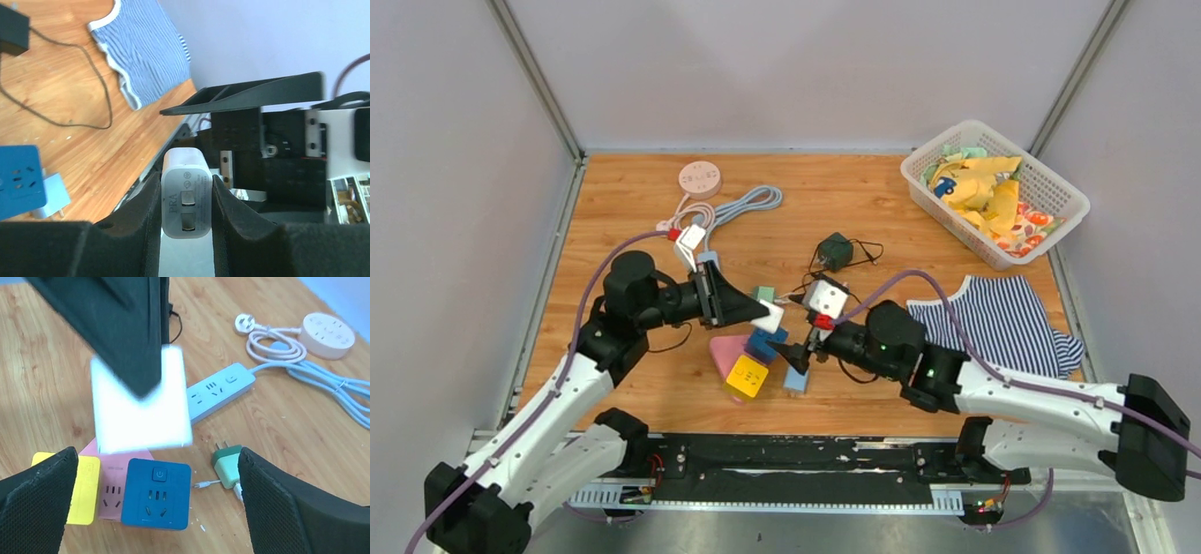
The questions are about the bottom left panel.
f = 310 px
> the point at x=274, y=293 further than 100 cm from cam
no
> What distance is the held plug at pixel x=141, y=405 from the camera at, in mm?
Roughly 124 mm.
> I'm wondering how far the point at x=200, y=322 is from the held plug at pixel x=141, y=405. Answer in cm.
Roughly 48.2 cm.
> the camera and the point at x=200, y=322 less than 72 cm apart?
yes
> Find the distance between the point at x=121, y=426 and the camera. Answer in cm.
Roughly 12.3 cm.
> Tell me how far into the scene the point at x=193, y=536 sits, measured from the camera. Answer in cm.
Maybe 34.7 cm.
